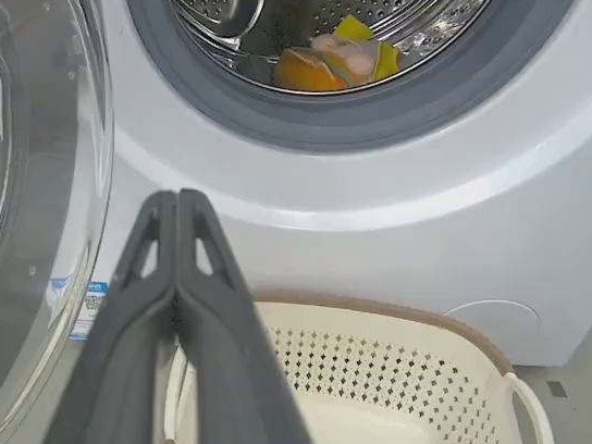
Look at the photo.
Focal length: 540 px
1. Report the depth value at the spot at pixel (274, 260). Give it in millimetres.
566 mm
2. Distance to the spot at pixel (319, 421) exceeds distance to the spot at pixel (225, 167) by how much in millimetres?
135 mm
3. Estimate depth: the spot at pixel (312, 189). Give it in millimetres.
527 mm
4. Of the spot at pixel (221, 2) and the spot at pixel (477, 399), which has the smaller depth?
the spot at pixel (477, 399)
5. From this vantage point, how far off is the spot at pixel (353, 58) in millimetres?
683 mm
6. what is distance between the spot at pixel (477, 399) and the spot at pixel (225, 167)
Give it in millimetres.
331 mm
7. Measure how far the spot at pixel (319, 421) and the spot at pixel (353, 58) are from each other. Give it in millimetres.
435 mm
